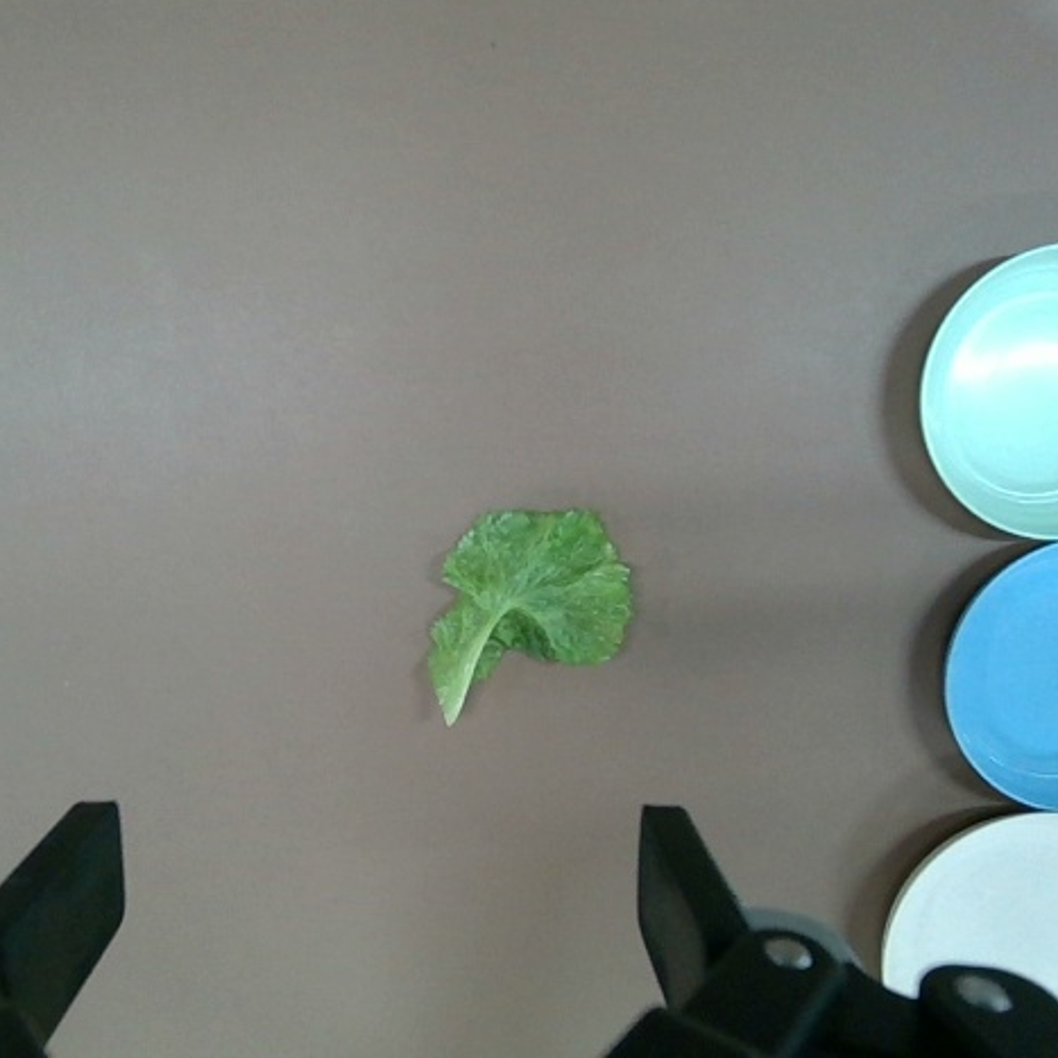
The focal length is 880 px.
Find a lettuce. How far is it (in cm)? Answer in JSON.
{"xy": [535, 599], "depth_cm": 60.6}
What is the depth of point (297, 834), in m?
0.642
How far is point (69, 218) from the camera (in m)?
0.594
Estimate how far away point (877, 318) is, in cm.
60.7
